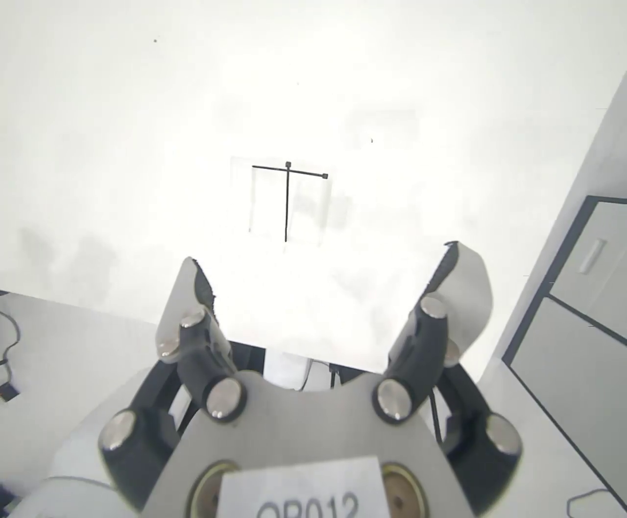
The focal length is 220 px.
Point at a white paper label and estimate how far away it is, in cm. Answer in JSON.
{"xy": [347, 488], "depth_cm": 4.6}
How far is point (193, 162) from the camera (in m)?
0.26
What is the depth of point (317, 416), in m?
0.06
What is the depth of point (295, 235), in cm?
26.9
